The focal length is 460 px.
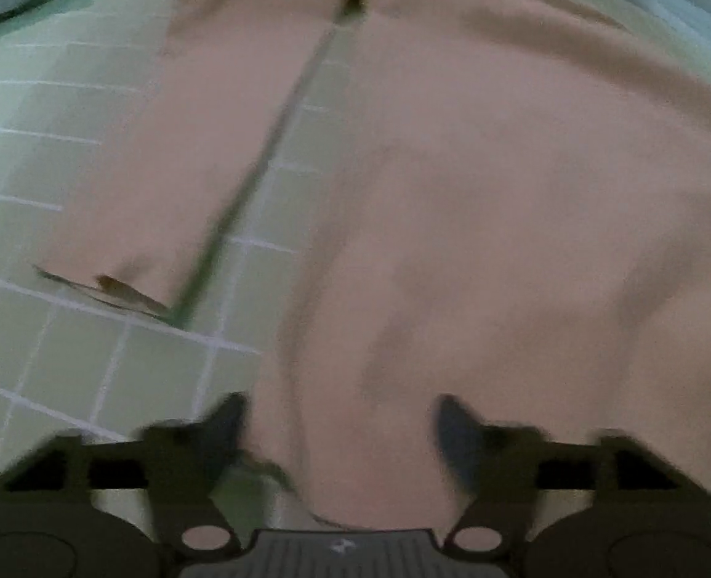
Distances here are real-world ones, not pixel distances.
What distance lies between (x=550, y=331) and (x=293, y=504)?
0.117 m

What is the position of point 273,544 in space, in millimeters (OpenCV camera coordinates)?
(-11, 36, 57)

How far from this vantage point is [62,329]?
157mm

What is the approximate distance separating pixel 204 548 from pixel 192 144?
0.643 ft

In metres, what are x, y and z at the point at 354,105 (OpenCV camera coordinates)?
(0.000, -0.097, 0.232)

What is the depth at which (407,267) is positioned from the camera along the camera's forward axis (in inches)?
7.18

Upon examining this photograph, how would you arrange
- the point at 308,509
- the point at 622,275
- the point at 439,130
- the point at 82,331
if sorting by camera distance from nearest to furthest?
the point at 308,509 < the point at 82,331 < the point at 622,275 < the point at 439,130

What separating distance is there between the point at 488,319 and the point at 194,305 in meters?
0.113

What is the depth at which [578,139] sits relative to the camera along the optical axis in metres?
0.237

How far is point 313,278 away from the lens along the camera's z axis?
0.179 m

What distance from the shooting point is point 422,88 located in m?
0.245

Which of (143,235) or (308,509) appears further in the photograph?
(143,235)

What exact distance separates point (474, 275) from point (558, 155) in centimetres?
10.1

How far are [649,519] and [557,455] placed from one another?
0.030 metres

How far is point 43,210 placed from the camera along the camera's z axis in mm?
182

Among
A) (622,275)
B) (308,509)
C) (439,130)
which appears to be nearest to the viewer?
(308,509)

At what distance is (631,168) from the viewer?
230mm

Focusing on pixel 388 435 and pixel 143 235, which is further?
pixel 143 235

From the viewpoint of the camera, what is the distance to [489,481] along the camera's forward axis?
7.5cm

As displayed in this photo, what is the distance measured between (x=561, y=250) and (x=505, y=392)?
7.7 centimetres

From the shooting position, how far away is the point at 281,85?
0.772ft

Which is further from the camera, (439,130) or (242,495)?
(439,130)

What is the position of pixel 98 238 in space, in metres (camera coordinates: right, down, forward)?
(-0.112, -0.022, 0.178)
